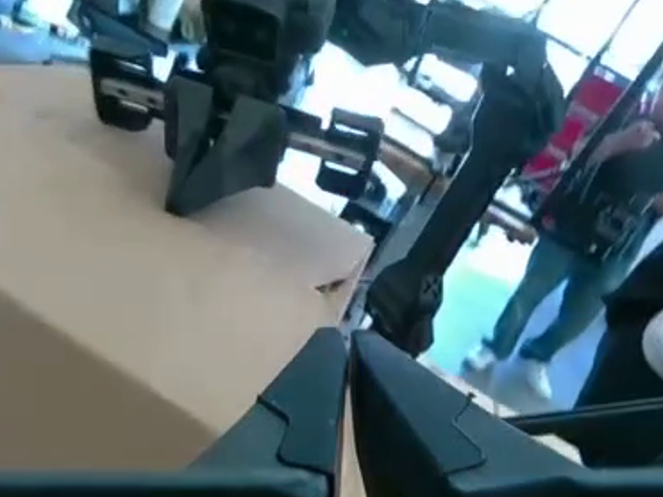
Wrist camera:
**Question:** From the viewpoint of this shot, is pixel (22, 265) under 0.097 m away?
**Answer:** No.

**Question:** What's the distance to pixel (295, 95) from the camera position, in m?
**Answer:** 0.365

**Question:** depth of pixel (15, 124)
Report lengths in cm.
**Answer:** 29.3

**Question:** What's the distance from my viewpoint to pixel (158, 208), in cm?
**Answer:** 29.8

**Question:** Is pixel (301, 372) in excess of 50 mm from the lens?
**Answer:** Yes.

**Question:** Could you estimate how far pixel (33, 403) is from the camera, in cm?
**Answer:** 19.5

